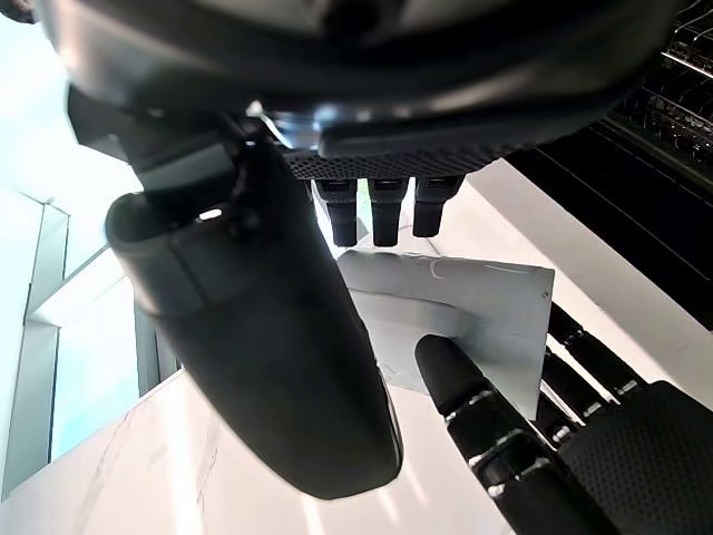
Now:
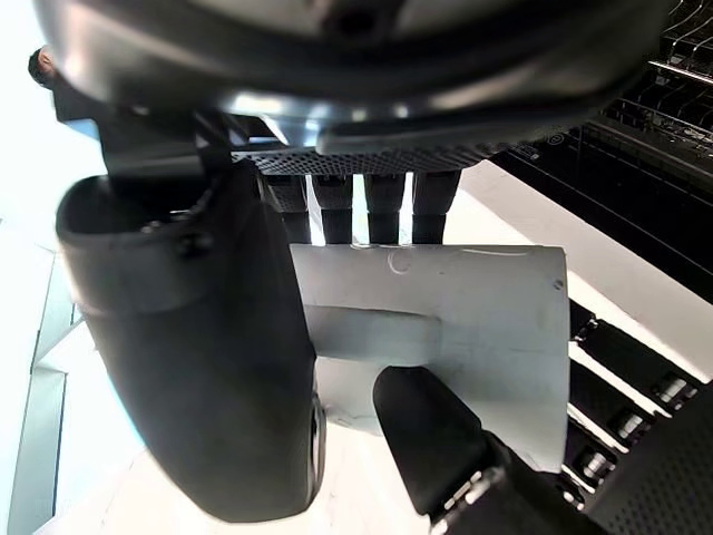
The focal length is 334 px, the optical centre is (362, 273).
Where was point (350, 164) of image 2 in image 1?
on the gripper
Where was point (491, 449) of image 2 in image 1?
moved
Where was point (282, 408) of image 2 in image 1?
on the gripper
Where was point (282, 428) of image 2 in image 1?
on the gripper
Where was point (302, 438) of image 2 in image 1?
on the gripper
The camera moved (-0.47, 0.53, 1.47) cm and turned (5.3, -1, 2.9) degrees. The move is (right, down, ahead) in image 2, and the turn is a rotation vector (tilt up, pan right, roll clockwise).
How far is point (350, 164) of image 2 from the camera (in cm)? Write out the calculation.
In image 1: it moves with the camera, so can't triangulate
Depth ~ 8.0 cm
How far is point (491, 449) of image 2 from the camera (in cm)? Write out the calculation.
In image 1: it moved, so can't triangulate
Depth ~ 7.0 cm
